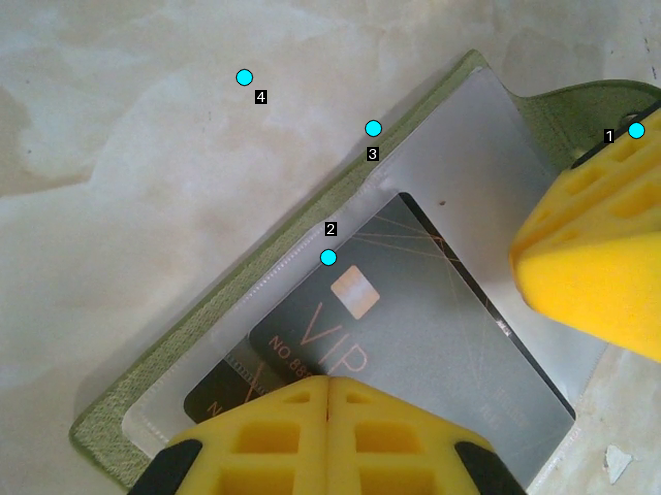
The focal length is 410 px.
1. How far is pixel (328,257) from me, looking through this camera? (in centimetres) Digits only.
9.9
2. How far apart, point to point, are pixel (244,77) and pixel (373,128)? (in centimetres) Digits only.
3.9
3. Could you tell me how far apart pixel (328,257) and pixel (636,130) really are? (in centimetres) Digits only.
8.9
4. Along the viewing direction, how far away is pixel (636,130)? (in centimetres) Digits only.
10.7
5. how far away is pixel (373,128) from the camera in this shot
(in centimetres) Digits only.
11.8
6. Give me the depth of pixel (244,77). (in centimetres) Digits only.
10.3
